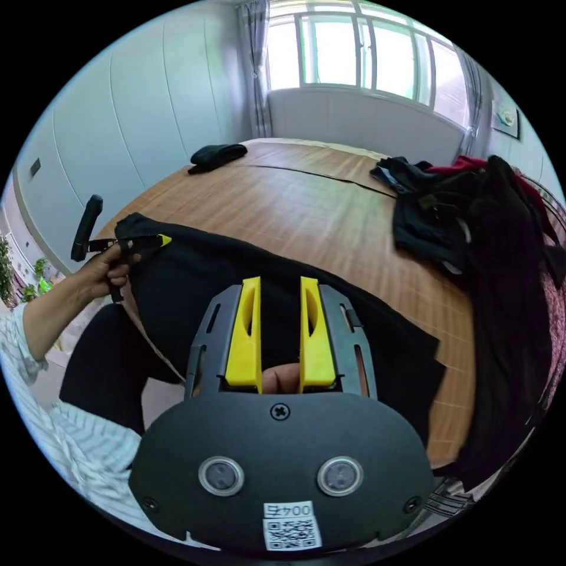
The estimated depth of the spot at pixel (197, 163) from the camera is 835 millimeters.
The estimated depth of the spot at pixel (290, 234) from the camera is 453 millimeters.
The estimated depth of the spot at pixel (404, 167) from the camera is 510 millimeters.
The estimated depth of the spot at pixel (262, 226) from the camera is 478 millimeters.
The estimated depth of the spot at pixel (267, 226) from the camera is 478 millimeters.
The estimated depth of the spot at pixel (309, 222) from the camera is 482 millimeters.
